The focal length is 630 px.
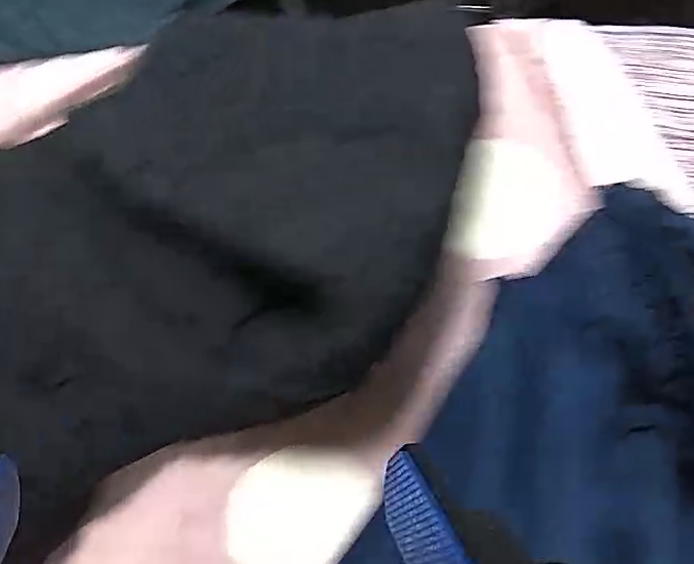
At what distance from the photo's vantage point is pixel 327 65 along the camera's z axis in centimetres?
29.9

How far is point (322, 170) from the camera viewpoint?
0.885 feet

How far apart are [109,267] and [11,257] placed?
0.176ft

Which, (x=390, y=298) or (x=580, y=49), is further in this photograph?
(x=580, y=49)

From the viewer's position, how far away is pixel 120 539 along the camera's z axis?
0.903 ft

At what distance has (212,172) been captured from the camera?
281 millimetres

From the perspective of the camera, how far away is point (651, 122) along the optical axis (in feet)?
1.10

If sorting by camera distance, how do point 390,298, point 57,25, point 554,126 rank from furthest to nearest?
point 57,25 > point 554,126 > point 390,298

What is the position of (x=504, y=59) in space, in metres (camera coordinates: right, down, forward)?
(0.105, -0.137, 0.376)

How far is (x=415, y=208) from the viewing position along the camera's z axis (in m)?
0.26

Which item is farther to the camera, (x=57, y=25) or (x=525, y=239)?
(x=57, y=25)

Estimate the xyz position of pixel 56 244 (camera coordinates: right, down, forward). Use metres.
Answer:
(-0.144, -0.019, 0.292)

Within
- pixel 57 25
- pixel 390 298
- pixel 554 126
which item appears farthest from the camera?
pixel 57 25

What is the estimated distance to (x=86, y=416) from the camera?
0.27 metres

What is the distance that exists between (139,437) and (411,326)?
14.1cm

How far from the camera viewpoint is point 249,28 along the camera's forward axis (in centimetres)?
32.3

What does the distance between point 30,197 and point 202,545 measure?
7.91 inches

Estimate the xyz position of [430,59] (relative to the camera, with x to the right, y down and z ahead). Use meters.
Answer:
(0.044, -0.105, 0.291)

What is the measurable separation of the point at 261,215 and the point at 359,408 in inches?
4.08

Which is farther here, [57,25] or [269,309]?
[57,25]

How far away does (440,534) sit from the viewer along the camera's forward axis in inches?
3.69

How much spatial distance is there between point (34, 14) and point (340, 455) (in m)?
1.12

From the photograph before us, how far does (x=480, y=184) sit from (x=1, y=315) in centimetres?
26.0
